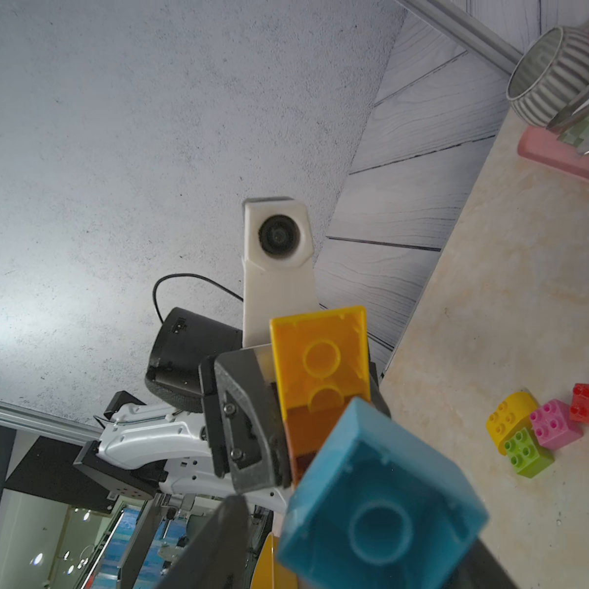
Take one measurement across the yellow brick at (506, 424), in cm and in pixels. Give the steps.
Real size ≈ 6.2 cm
Edge pixels: (493, 441), (530, 395)
Size in the image = √((530 - 493)² + (441 - 395)²) = 59 px
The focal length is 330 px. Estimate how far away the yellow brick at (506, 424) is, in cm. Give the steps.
Distance from the camera = focal length · real size / size in the image = 330 · 6.2 / 59 = 34.7 cm
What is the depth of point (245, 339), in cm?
17.7
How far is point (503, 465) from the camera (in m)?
0.36
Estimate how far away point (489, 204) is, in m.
0.55
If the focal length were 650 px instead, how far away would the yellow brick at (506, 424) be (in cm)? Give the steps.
Distance from the camera = focal length · real size / size in the image = 650 · 6.2 / 59 = 68.3 cm
